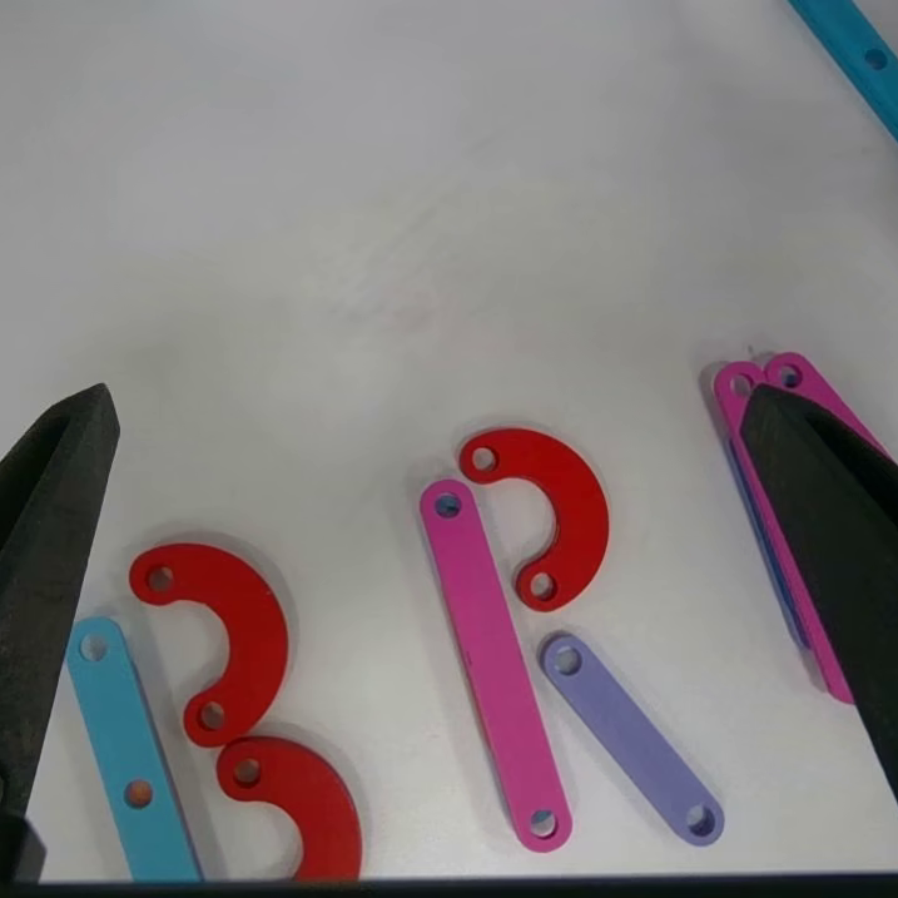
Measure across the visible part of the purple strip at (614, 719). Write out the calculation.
True span ≈ 9.1 cm
Edge pixels: (547, 639), (715, 840)
Apparent span = √((715 - 547)² + (840 - 639)²) = 262 px
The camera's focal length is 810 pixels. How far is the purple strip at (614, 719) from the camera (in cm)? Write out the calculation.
Distance = focal length × true span / apparent span = 810 × 9.1 / 262 = 28.1 cm
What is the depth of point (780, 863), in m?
0.284
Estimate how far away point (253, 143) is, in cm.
32.5
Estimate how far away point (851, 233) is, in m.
0.331
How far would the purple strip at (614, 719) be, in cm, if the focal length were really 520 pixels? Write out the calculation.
Distance = focal length × true span / apparent span = 520 × 9.1 / 262 = 18.1 cm
